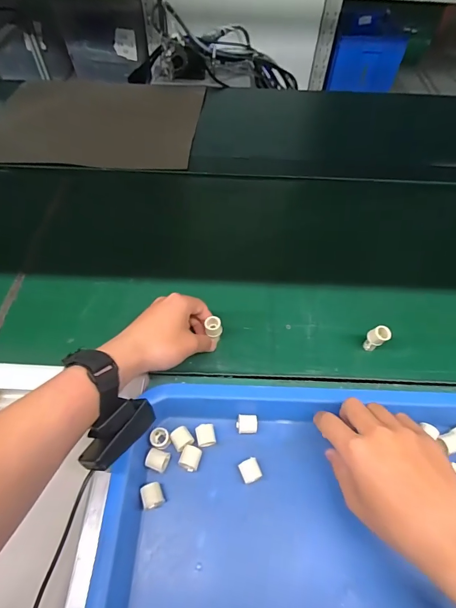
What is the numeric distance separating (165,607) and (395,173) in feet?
4.011

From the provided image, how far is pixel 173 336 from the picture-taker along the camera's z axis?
0.362 metres

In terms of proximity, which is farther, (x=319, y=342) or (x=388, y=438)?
(x=319, y=342)

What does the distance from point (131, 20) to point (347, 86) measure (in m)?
1.171

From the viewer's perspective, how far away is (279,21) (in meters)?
1.747

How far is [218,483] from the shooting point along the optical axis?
345 mm

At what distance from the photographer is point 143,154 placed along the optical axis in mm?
675

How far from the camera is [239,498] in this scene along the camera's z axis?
13.42 inches

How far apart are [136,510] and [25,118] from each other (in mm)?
812

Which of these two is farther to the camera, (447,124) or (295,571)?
(447,124)

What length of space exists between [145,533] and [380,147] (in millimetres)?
1194

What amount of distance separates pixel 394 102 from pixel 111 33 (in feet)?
4.942

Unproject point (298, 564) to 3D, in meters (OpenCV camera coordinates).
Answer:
(0.064, 0.237, 0.315)

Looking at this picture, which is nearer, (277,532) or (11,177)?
(277,532)

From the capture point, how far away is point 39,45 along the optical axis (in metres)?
1.837

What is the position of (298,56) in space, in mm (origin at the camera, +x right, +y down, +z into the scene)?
(374, -1315, 1840)

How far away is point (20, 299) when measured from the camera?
0.484 m

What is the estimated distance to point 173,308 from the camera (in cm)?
37.4

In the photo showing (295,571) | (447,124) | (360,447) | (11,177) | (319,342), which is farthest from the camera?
(447,124)

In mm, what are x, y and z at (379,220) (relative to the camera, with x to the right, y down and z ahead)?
(337, -184, 767)

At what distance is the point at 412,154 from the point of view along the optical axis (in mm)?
1082

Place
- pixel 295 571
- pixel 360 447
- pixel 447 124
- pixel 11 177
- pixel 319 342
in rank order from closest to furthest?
1. pixel 360 447
2. pixel 295 571
3. pixel 319 342
4. pixel 11 177
5. pixel 447 124

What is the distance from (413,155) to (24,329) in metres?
1.167
